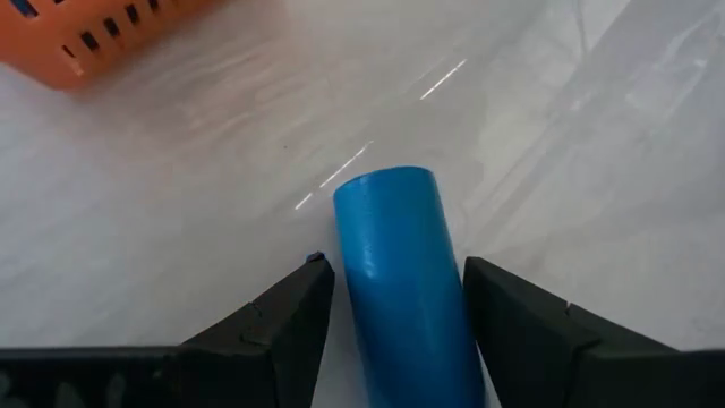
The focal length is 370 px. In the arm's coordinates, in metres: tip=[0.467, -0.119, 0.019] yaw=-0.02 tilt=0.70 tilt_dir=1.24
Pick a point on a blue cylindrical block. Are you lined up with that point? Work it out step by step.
Blue cylindrical block: pixel (403, 282)
Spot straight below the gripper: (399, 271)
Offset right in the picture: about -0.005 m
Offset up in the picture: about -0.005 m
Picture right, in the arm's axes = (cos(yaw), sin(yaw)) = (cos(-0.02), sin(-0.02)) = (1.000, -0.020)
Picture up, in the arm's axes = (-sin(yaw), cos(yaw)) = (0.020, 1.000)
Move = offset right * picture right + offset up * picture up = -0.005 * (1.000, -0.020) + (-0.005) * (0.020, 1.000) = (-0.005, -0.005) m
New position = tip + move = (0.467, -0.119) + (-0.005, -0.005) = (0.462, -0.124) m
Distance to move = sqrt((-0.005)^2 + (-0.005)^2) = 0.007 m
Lined up (within 0.02 m)? 0.007 < 0.02, so yes
